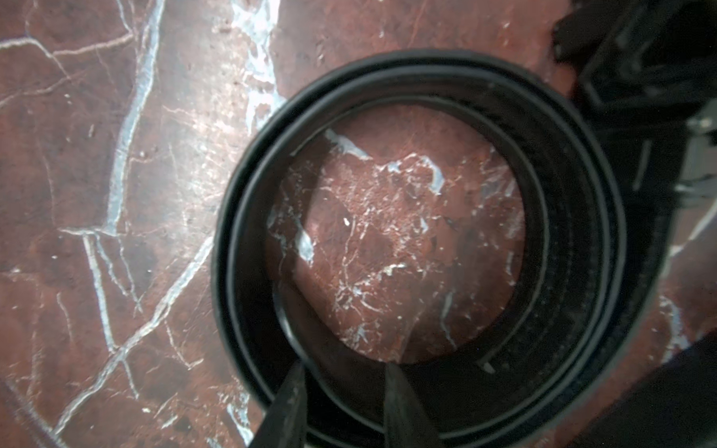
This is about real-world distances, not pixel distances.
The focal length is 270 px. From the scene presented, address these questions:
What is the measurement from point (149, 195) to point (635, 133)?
184 millimetres

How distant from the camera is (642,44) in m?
0.086

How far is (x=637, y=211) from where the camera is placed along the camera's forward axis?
0.315 ft

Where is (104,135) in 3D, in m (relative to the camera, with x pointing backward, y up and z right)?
(-0.102, 0.033, -0.104)

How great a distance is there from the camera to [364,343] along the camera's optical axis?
12.9cm

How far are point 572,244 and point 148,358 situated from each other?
0.188 metres

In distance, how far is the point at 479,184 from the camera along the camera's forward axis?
0.121 m

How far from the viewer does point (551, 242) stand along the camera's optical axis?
0.115 m

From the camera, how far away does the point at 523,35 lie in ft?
0.367

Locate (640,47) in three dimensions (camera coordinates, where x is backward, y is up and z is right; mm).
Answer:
(-86, 50, 86)

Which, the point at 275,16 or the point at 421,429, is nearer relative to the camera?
the point at 421,429

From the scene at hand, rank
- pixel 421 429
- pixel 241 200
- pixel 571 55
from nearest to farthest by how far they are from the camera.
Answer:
pixel 421 429, pixel 241 200, pixel 571 55

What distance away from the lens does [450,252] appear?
0.125m

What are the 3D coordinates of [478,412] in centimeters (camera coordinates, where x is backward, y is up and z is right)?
(-10.4, -6.6, 4.5)

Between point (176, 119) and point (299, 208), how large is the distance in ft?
0.197

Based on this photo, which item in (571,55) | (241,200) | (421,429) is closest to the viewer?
(421,429)

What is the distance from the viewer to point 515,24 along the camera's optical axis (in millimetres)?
111

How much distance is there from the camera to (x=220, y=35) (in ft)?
0.329

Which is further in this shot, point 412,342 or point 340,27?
point 412,342

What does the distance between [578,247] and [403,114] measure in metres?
0.082

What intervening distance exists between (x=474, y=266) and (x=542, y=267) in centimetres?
2.6

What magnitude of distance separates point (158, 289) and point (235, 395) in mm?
60

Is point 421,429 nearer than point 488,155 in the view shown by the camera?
Yes
